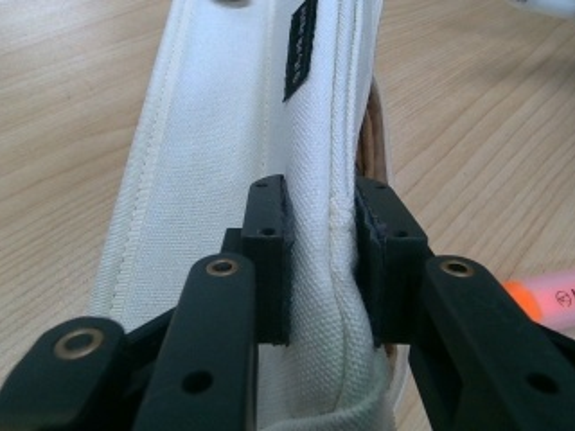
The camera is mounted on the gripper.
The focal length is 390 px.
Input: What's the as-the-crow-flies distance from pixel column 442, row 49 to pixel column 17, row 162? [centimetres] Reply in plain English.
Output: Measured point to point, pixel column 442, row 49 and pixel column 17, row 162 are 25.4 cm apart.
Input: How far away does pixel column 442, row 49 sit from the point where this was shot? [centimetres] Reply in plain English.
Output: The distance between the lens and pixel column 442, row 49 is 25.8 cm.
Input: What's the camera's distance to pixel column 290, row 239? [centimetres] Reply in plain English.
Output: From where the picture was taken, pixel column 290, row 239 is about 9.0 cm away.
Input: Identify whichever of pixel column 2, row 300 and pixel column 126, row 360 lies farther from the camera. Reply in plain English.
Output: Of pixel column 2, row 300 and pixel column 126, row 360, the more remote from the camera is pixel column 2, row 300.
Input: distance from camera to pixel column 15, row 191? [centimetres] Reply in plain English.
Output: The distance between the camera and pixel column 15, row 191 comes out to 16.2 cm.
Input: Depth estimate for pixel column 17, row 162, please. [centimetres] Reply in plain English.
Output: Pixel column 17, row 162 lies at roughly 16.8 cm from the camera.
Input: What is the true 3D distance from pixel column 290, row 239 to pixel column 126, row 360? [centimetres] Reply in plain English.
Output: The vector from pixel column 290, row 239 to pixel column 126, row 360 has a length of 4.2 cm.
